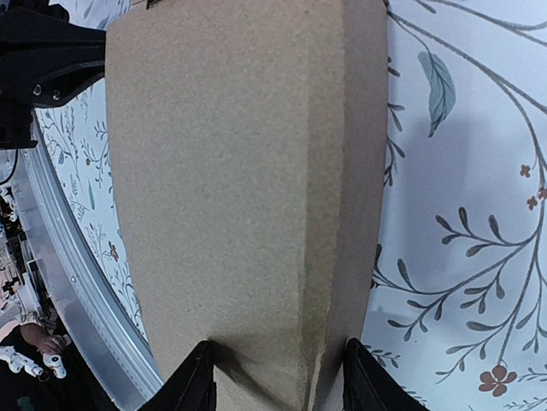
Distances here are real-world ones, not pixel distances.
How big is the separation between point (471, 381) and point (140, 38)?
184mm

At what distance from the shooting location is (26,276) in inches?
30.69

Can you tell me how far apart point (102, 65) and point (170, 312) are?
5.11 inches

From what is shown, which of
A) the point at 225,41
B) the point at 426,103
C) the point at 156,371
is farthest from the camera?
the point at 156,371

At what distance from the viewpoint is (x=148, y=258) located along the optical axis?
9.8 cm

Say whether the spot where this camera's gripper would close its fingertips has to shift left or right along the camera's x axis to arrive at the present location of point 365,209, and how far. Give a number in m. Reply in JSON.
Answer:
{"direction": "right", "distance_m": 0.023}

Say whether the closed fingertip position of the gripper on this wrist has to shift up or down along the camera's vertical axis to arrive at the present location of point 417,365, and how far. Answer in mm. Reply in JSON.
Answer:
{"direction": "down", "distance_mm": 18}

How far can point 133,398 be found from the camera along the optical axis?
15.57 inches

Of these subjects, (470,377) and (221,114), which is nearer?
(221,114)

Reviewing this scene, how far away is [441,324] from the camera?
0.096 m

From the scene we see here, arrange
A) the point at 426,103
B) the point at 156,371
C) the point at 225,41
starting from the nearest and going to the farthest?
the point at 225,41 < the point at 426,103 < the point at 156,371

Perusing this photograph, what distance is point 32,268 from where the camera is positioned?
657 mm

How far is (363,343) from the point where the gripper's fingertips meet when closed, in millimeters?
47

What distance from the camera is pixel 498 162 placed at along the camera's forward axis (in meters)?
0.073

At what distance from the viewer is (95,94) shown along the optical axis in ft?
0.651

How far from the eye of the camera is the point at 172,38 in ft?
0.226

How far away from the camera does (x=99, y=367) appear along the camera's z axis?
493mm

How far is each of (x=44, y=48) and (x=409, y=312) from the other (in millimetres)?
200

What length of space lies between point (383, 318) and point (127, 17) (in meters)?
0.151

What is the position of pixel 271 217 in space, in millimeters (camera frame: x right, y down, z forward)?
(-1, 3, 65)

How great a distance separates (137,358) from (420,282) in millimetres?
335

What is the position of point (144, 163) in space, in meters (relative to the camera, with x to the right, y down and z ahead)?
(-0.041, -0.013, 0.086)

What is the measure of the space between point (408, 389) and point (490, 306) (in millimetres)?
59

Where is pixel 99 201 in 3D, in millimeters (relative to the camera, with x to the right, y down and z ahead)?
(-158, -2, 231)

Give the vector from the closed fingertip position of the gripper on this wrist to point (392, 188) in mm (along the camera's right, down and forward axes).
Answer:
(40, -58, 3)

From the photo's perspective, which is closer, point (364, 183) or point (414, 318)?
point (364, 183)
